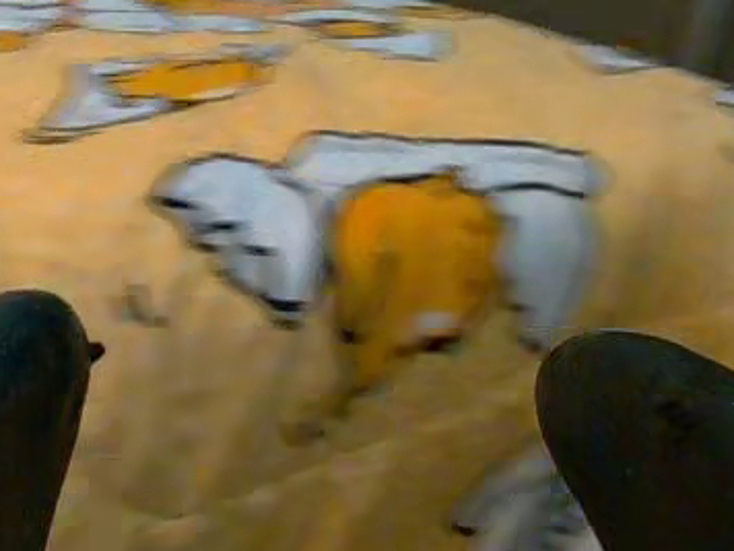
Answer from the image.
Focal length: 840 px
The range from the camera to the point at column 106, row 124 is 52.2 cm.
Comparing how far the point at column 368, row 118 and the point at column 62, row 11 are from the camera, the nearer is the point at column 368, row 118.
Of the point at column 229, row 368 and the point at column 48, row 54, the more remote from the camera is the point at column 48, row 54.
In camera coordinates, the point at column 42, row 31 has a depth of 77.2 cm.
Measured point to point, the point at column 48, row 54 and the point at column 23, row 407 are 67.6 cm apart.
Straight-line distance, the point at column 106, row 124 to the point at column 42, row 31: 31.9 cm.
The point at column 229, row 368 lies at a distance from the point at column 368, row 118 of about 23.3 cm.
